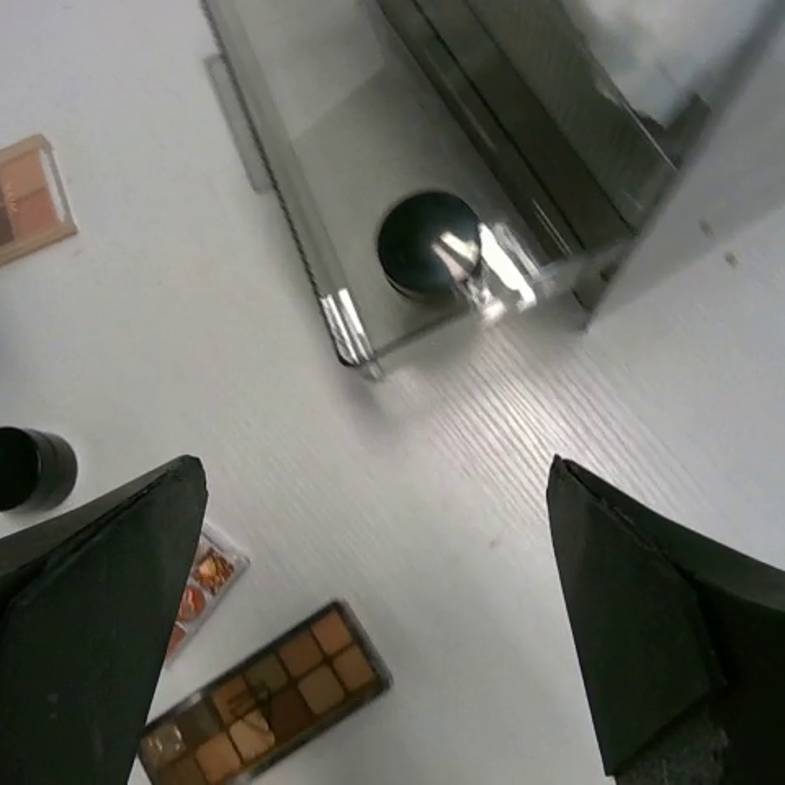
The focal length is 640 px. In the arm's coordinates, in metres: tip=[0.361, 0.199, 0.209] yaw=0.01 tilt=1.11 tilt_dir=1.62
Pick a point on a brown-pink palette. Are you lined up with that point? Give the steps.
Brown-pink palette: pixel (12, 211)
Spot straight below the gripper: (423, 513)
Gap right in the image ≈ -0.252 m
Gap up in the image ≈ 0.182 m
Image right, in the arm's axes = (cos(yaw), sin(yaw)) = (cos(0.01), sin(0.01)) = (1.000, 0.010)
Image up, in the arm's axes = (-sin(yaw), cos(yaw)) = (-0.010, 1.000)
Move = gap right × image right + gap up × image up = -0.252 × (1.000, 0.010) + 0.182 × (-0.010, 1.000) = (-0.254, 0.179) m
Target = tip + move = (0.361, 0.199) + (-0.254, 0.179) = (0.107, 0.378) m
Distance to move = √((-0.254)² + 0.179²) = 0.311 m
Lined up (within 0.02 m)? 0.311 ≥ 0.02, so no
